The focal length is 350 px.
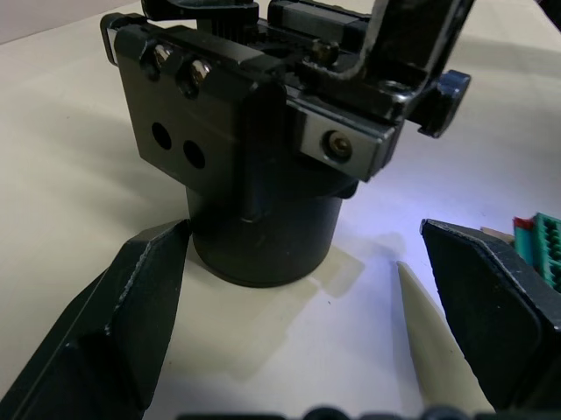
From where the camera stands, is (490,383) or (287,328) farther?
(287,328)

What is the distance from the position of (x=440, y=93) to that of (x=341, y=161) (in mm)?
26

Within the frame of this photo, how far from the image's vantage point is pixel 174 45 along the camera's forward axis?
69 millimetres

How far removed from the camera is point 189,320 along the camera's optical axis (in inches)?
3.89

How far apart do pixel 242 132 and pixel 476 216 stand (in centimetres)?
11.5

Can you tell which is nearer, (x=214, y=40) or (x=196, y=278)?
(x=214, y=40)

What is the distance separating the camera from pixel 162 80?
0.227ft

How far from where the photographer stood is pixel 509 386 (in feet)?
0.21

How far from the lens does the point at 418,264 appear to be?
119 millimetres

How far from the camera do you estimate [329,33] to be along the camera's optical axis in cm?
8.5

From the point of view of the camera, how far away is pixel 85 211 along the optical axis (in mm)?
125

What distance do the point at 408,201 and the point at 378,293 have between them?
4.9 centimetres

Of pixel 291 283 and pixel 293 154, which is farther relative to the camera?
pixel 291 283

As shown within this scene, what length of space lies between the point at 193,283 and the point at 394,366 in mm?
63

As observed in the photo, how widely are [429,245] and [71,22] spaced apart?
326mm

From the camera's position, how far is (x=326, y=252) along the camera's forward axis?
0.12 meters

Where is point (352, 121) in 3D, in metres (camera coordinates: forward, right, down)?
(0.064, 0.013, -0.016)

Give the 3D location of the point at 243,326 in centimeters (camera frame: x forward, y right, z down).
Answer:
(9.9, -1.1, 3.5)

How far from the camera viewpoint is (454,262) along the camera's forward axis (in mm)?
83

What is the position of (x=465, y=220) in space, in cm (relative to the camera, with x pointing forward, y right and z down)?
(13.6, 7.3, 0.6)

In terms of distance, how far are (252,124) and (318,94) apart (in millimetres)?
15
